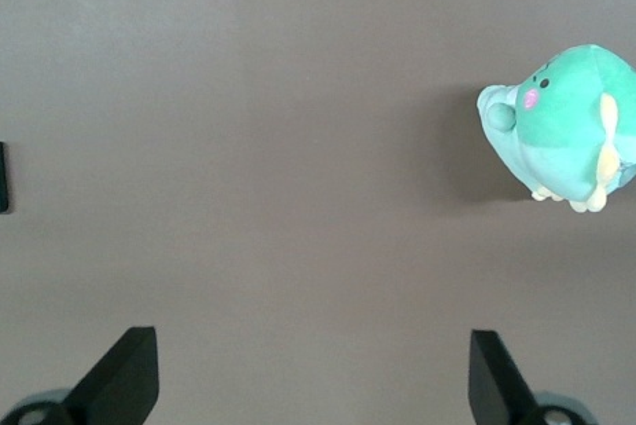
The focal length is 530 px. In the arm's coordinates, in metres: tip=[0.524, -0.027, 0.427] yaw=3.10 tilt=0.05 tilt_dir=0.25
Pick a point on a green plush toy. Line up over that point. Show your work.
Green plush toy: pixel (572, 129)
Where the gripper would land: (360, 152)
Gap right in the picture ≈ 0.167 m
Gap up in the picture ≈ 0.040 m
Picture right, in the arm's axes = (cos(yaw), sin(yaw)) = (cos(3.10), sin(3.10)) = (-0.999, 0.042)
Picture up, in the arm's axes = (-sin(yaw), cos(yaw)) = (-0.042, -0.999)
Move = gap right × picture right + gap up × picture up = 0.167 × (-0.999, 0.042) + 0.040 × (-0.042, -0.999) = (-0.169, -0.033) m
Target = tip + move = (0.524, -0.027) + (-0.169, -0.033) = (0.355, -0.060) m
Distance to move = √((-0.169)² + (-0.033)²) = 0.172 m
Lined up already (within 0.02 m)? 0.172 ≥ 0.02, so no
